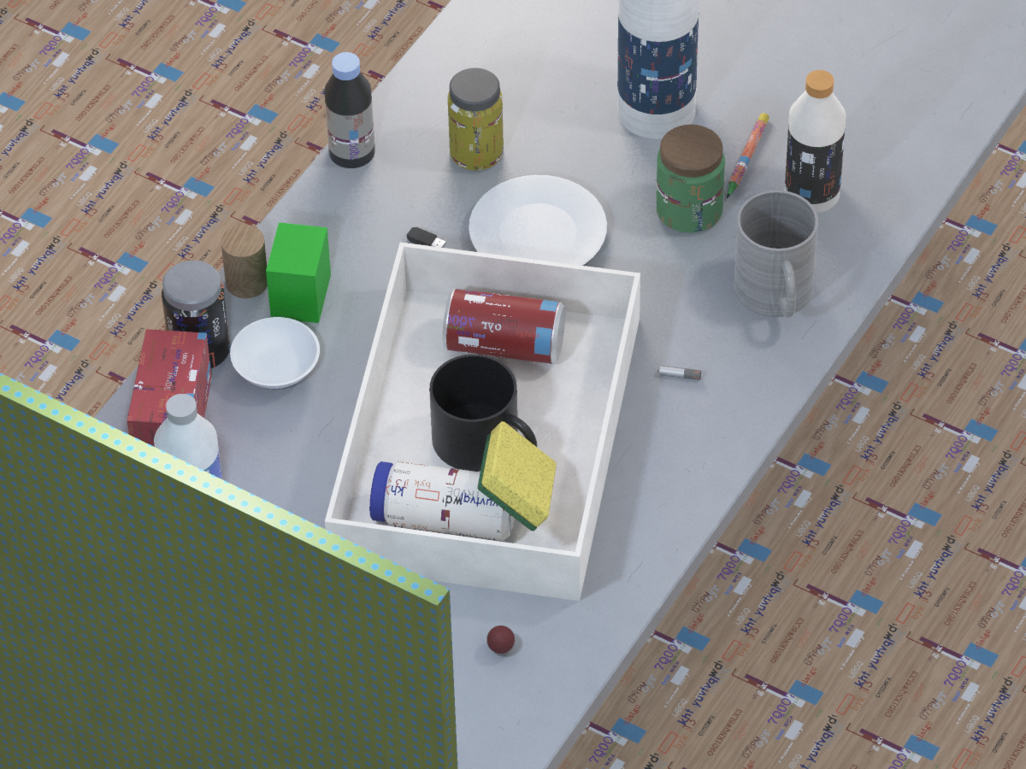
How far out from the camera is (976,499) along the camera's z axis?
4.857 meters

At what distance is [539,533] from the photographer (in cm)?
390.1

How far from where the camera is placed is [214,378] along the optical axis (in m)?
4.041

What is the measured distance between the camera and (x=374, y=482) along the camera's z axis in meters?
3.868

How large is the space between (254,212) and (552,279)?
3.959ft

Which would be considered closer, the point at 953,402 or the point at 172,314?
the point at 172,314

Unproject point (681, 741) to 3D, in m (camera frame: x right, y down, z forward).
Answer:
(0.205, 0.435, 4.629)

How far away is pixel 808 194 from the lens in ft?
13.633

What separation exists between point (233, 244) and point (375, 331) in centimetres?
17.8

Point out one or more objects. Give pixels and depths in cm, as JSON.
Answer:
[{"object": "mug", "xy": [775, 253], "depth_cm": 400.4}, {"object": "ball", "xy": [500, 639], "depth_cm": 378.9}]

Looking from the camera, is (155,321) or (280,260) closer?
(280,260)

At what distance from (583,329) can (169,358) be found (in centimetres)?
44.9

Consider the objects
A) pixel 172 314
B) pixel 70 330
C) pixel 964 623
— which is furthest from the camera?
pixel 70 330

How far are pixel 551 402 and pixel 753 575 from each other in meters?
0.848

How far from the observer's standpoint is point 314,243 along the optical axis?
4058 mm

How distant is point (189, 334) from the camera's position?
3.980m

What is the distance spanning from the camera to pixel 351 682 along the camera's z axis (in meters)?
3.404

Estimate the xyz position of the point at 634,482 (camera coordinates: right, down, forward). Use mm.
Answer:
(126, 102, 3945)
